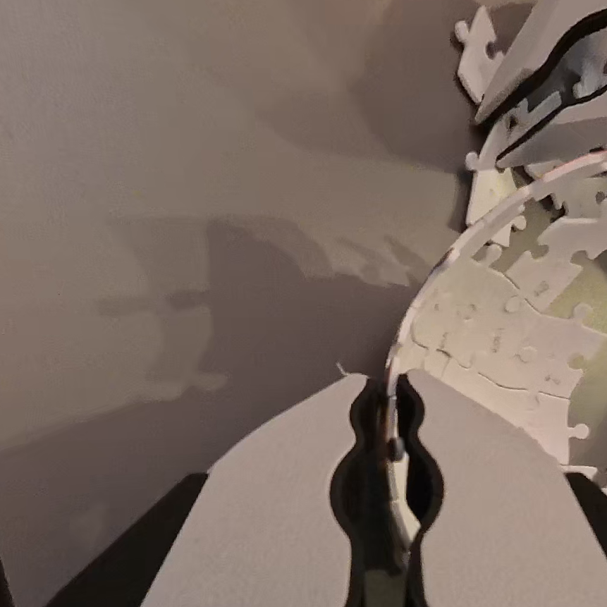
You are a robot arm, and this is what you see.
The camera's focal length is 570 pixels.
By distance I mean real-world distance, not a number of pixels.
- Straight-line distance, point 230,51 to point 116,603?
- 14.2 cm.
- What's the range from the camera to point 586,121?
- 18.4 cm.
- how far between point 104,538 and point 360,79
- 14.8 cm.
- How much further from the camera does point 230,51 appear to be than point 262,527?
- 8.9 cm.
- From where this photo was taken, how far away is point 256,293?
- 16.0 cm.
